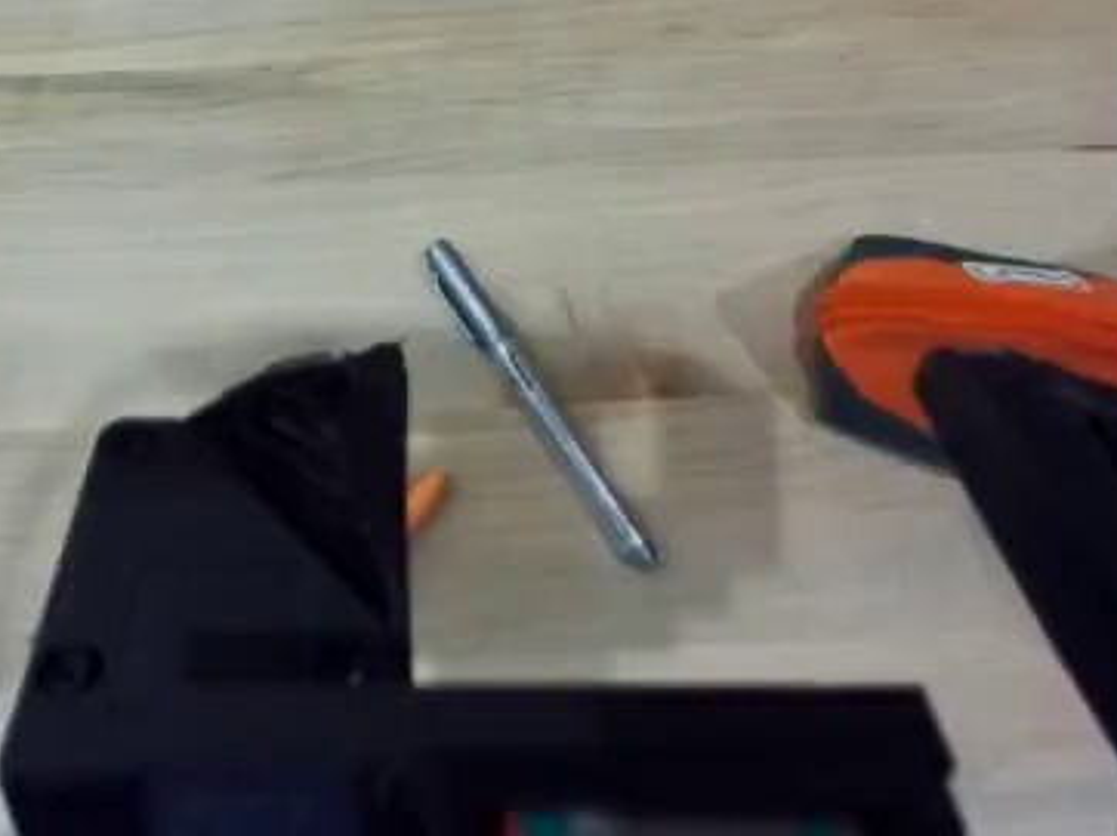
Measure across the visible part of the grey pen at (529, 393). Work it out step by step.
Actual size ≈ 14.2 cm
Opposite edges: (430, 247), (647, 566)
Size in the image = √((647 - 430)² + (566 - 247)²) = 386 px
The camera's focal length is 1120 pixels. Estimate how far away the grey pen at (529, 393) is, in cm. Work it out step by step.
Distance from the camera = focal length × actual size / size in the image = 1120 × 14.2 / 386 = 41.2 cm
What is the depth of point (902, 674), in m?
0.42
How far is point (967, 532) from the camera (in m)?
0.42
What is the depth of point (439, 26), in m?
0.45
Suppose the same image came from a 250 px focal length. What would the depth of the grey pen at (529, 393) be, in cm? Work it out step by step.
Distance from the camera = focal length × actual size / size in the image = 250 × 14.2 / 386 = 9.2 cm
